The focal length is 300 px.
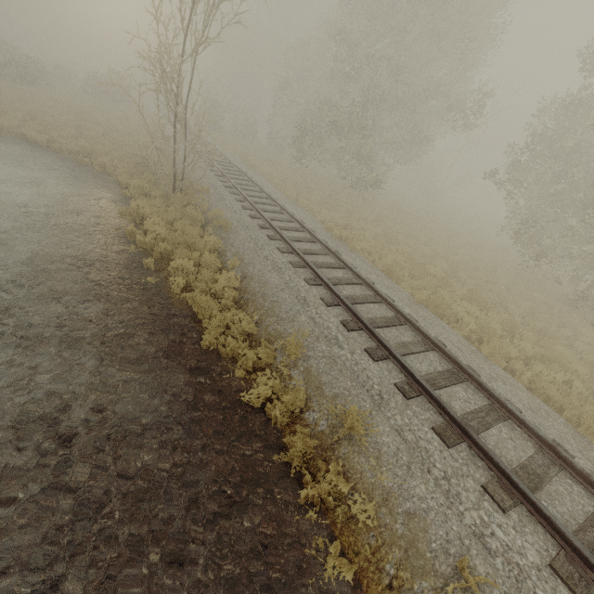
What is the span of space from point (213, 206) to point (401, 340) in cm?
924

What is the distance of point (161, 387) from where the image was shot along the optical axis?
5.30m

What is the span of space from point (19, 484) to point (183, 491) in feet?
6.42

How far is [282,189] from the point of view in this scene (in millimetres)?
18547

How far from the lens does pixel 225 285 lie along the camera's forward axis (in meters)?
7.80

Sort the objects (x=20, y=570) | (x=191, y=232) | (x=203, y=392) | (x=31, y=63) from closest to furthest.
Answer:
(x=20, y=570) < (x=203, y=392) < (x=191, y=232) < (x=31, y=63)

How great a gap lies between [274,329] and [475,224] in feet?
91.5

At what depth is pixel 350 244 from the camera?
12.4 meters

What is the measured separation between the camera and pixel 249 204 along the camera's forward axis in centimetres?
1306

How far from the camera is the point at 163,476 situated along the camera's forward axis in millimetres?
4152

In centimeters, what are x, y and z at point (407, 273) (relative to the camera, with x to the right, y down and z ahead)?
(472, -101, 1263)

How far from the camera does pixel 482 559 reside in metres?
3.79

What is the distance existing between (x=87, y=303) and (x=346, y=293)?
6.40m

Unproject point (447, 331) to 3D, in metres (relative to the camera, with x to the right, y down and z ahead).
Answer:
(4.37, 1.01, 8.61)

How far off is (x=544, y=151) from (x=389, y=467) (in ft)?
61.8

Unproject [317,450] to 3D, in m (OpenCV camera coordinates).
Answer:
(0.34, 2.50, 4.84)

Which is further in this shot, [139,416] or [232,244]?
[232,244]

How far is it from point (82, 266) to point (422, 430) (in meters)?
8.62

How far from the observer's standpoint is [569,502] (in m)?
4.66

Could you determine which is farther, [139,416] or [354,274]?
[354,274]

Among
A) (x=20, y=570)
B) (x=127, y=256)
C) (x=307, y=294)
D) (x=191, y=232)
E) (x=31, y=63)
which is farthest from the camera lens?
(x=31, y=63)

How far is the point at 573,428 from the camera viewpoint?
21.2 feet

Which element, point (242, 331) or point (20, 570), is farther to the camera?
point (242, 331)
